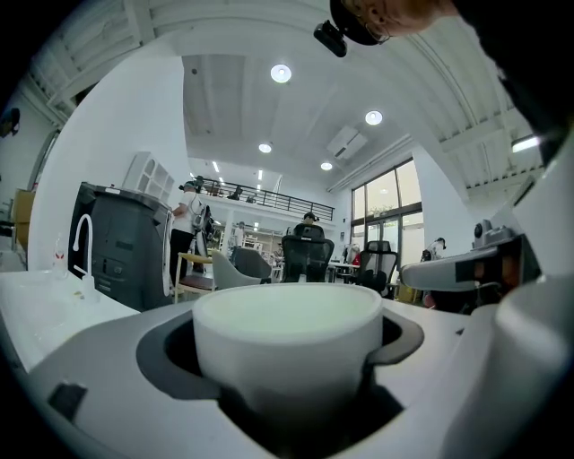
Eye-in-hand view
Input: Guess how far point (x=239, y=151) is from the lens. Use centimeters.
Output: About 583.1 centimeters
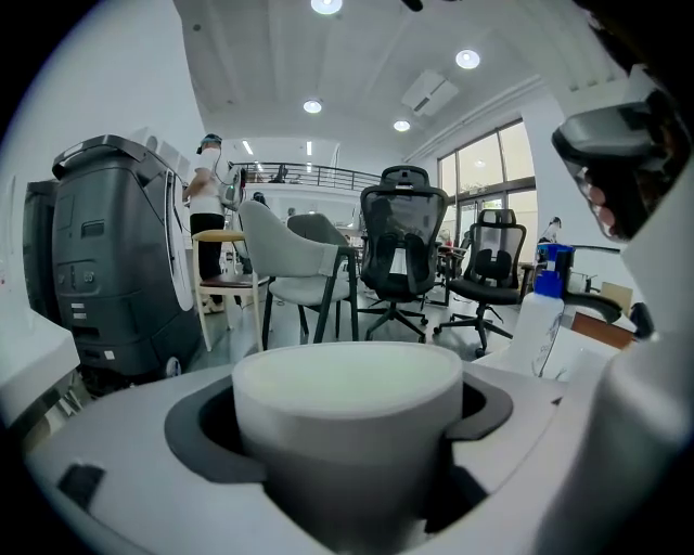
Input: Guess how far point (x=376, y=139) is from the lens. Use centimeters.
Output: About 474.3 centimeters
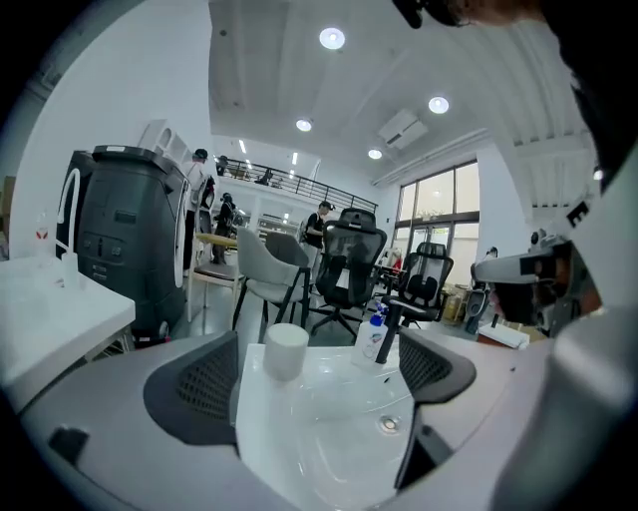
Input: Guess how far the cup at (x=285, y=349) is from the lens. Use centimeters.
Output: About 24.8 centimeters
